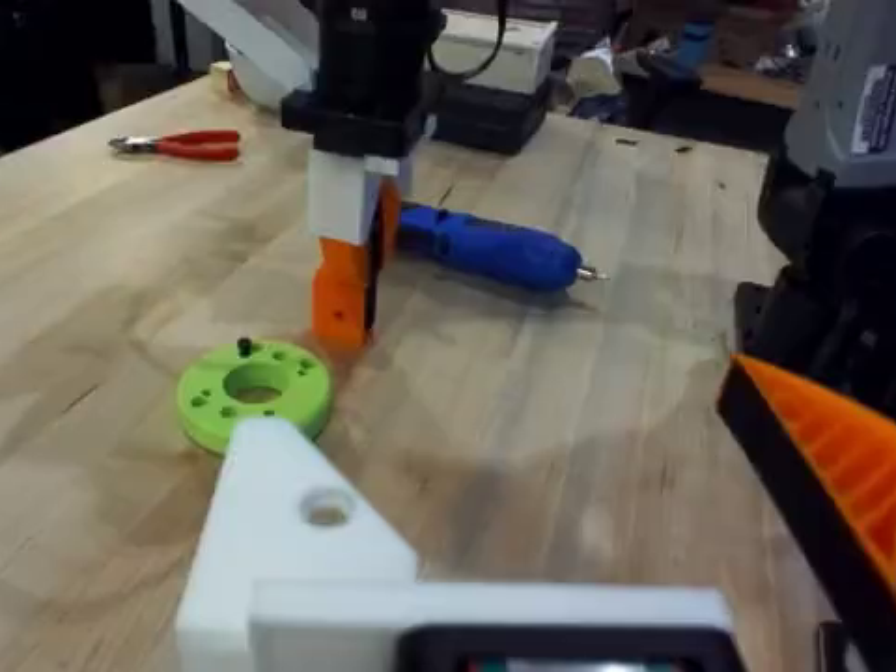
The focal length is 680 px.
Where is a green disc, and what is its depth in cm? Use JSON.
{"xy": [273, 383], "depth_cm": 41.5}
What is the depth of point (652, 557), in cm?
34.7
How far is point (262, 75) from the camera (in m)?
0.790
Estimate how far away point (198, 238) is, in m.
0.574
